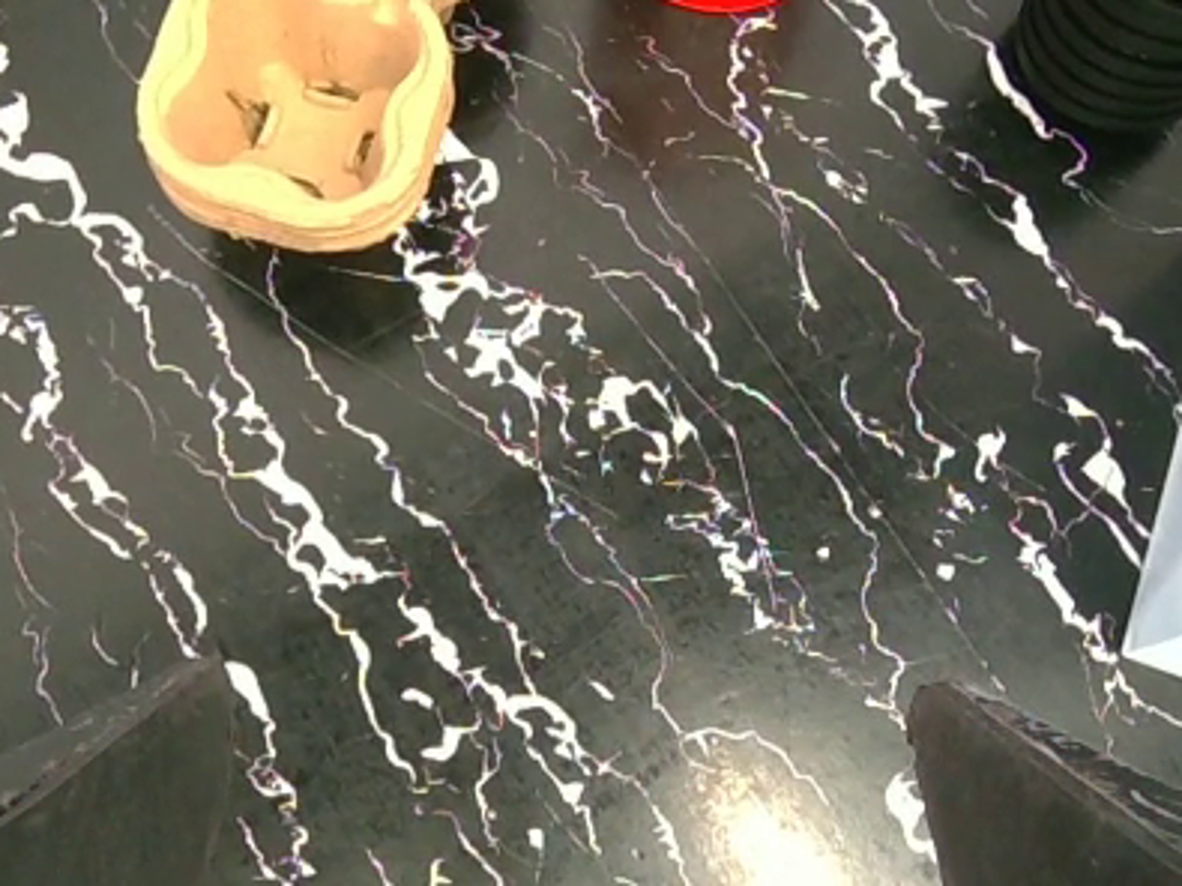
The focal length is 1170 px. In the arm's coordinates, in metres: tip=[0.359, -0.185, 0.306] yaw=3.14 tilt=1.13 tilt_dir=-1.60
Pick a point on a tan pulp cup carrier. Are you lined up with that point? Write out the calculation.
Tan pulp cup carrier: pixel (300, 76)
Going straight down, the gripper lands at: (546, 806)
Gap right in the picture ~ -0.103 m
Gap up in the picture ~ 0.279 m
Picture right, in the arm's axes = (cos(yaw), sin(yaw)) = (cos(3.14), sin(3.14)) = (-1.000, 0.002)
Picture up, in the arm's axes = (-sin(yaw), cos(yaw)) = (-0.002, -1.000)
Move = gap right * picture right + gap up * picture up = -0.103 * (-1.000, 0.002) + 0.279 * (-0.002, -1.000) = (0.102, -0.279) m
Goal = tip + move = (0.359, -0.185) + (0.102, -0.279) = (0.461, -0.464) m
Length of the move = sqrt(0.102**2 + (-0.279)**2) = 0.297 m
Lined up (within 0.02 m)? 0.297 >= 0.02, so no
